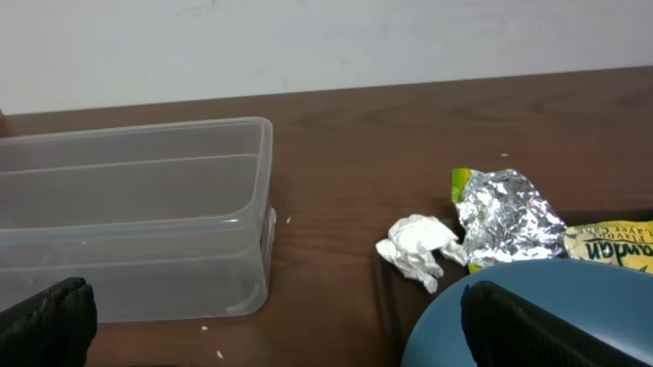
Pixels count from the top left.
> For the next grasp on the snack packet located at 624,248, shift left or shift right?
Right.
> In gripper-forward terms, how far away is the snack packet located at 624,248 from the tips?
Roughly 4.9 inches.
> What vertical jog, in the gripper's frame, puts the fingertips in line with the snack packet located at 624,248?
3.2 inches down.
